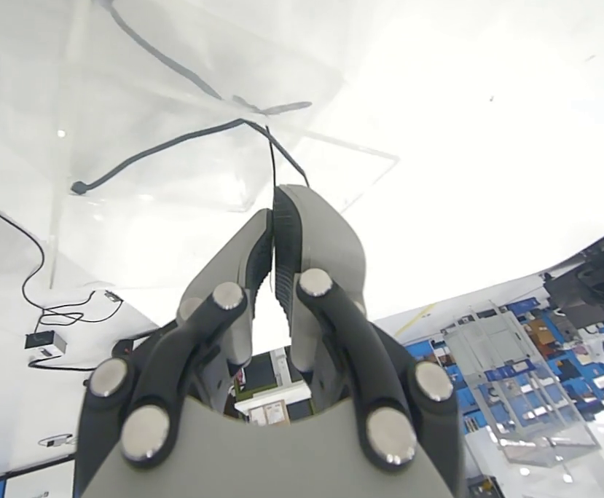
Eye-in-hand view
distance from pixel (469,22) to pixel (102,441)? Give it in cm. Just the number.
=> 16.6
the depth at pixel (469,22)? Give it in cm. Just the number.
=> 11.7
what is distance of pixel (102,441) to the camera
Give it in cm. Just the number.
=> 6.3
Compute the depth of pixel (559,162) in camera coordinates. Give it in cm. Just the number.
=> 24.9
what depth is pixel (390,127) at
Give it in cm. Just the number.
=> 15.6
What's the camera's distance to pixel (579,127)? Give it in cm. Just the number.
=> 21.1
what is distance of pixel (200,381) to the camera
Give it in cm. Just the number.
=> 7.5
